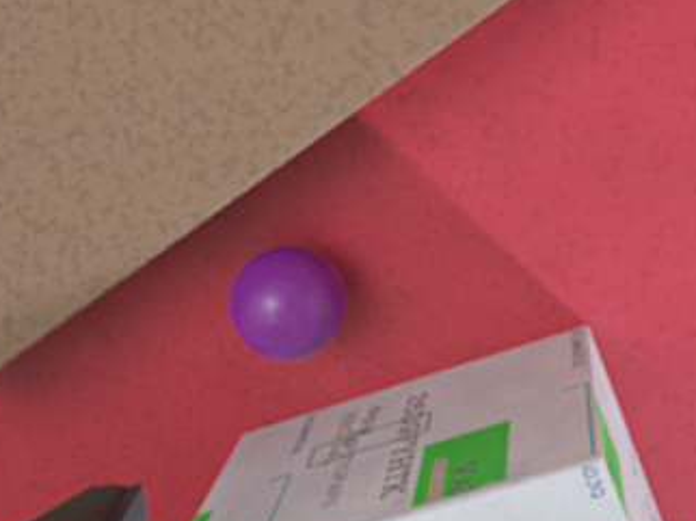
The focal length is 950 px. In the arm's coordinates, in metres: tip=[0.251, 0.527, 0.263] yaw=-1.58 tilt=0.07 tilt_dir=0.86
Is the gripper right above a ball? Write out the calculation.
Ball: at (288, 303)
Where the gripper would land: (526, 135)
Gap right in the image ≈ -0.069 m
Gap up in the image ≈ -0.042 m
Image right, in the arm's axes = (cos(yaw), sin(yaw)) = (cos(-1.58), sin(-1.58)) = (-0.009, -1.000)
Image up, in the arm's axes = (-sin(yaw), cos(yaw)) = (1.000, -0.009)
Move = gap right * image right + gap up * image up = -0.069 * (-0.009, -1.000) + (-0.042) * (1.000, -0.009) = (-0.041, 0.069) m
Target = tip + move = (0.251, 0.527) + (-0.041, 0.069) = (0.210, 0.596) m
Distance to move = sqrt((-0.041)^2 + 0.069^2) = 0.080 m
Lined up (within 0.02 m)? 0.080 >= 0.02, so no
